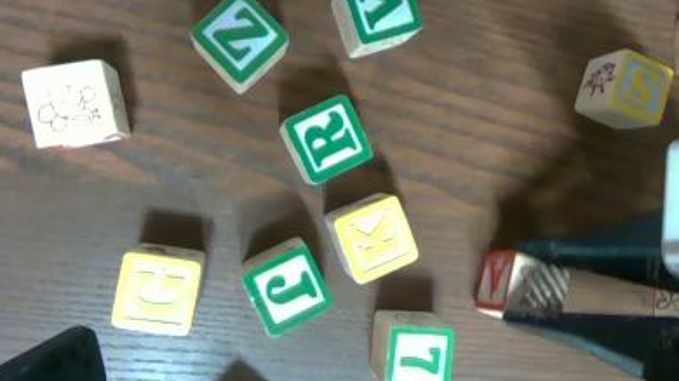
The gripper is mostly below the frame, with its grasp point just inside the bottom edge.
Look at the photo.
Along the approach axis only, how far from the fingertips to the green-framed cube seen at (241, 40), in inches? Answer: Still 6 inches.
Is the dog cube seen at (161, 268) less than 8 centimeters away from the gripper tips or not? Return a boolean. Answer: False
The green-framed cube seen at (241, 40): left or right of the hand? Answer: Left, that's it.
